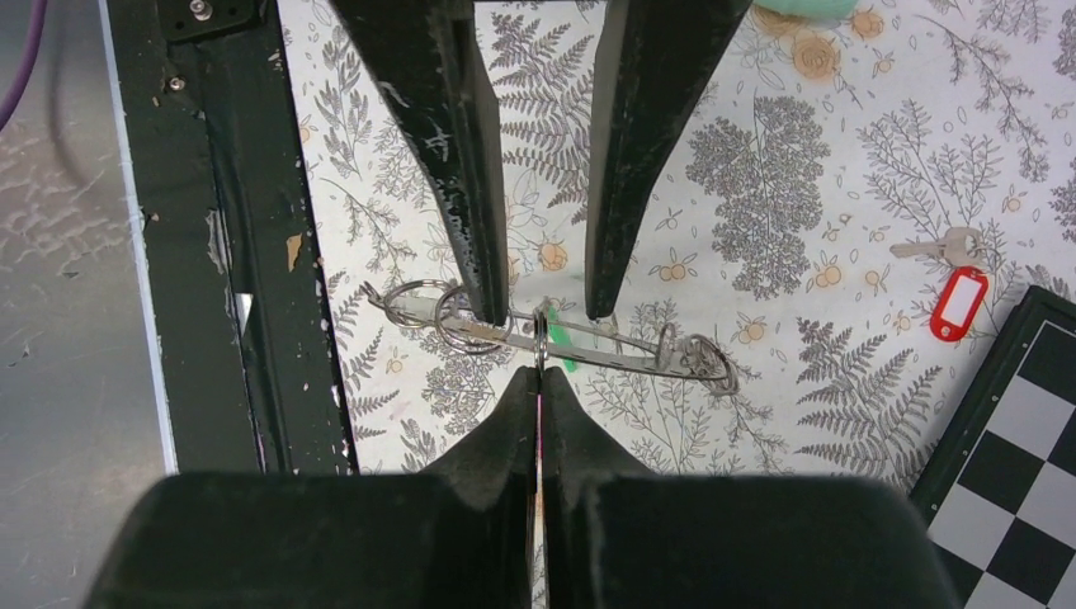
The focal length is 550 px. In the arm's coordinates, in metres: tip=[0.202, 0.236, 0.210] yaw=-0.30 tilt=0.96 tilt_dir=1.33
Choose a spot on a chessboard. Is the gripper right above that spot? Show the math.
Chessboard: pixel (995, 489)
Going straight down, the gripper lands at: (572, 365)
Error right in the picture: about 0.240 m
Error up in the picture: about -0.071 m
Picture right, in the arm's axes = (cos(yaw), sin(yaw)) = (cos(-0.30), sin(-0.30)) = (0.955, -0.296)
Picture up, in the arm's axes = (-sin(yaw), cos(yaw)) = (0.296, 0.955)
Move = error right * picture right + error up * picture up = 0.240 * (0.955, -0.296) + (-0.071) * (0.296, 0.955) = (0.208, -0.139) m
Goal = tip + move = (0.202, 0.236) + (0.208, -0.139) = (0.410, 0.097) m
Distance to move = sqrt(0.208^2 + (-0.139)^2) = 0.250 m
Lined up (within 0.02 m)? 0.250 >= 0.02, so no
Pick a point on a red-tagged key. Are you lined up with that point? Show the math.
Red-tagged key: pixel (966, 291)
Going straight down, the gripper lands at: (572, 365)
Error right in the picture: about 0.244 m
Error up in the picture: about 0.044 m
Picture right, in the arm's axes = (cos(yaw), sin(yaw)) = (cos(-0.30), sin(-0.30)) = (0.955, -0.296)
Picture up, in the arm's axes = (-sin(yaw), cos(yaw)) = (0.296, 0.955)
Move = error right * picture right + error up * picture up = 0.244 * (0.955, -0.296) + 0.044 * (0.296, 0.955) = (0.246, -0.030) m
Goal = tip + move = (0.202, 0.236) + (0.246, -0.030) = (0.448, 0.206) m
Distance to move = sqrt(0.246^2 + (-0.030)^2) = 0.248 m
Lined up (within 0.02 m)? 0.248 >= 0.02, so no
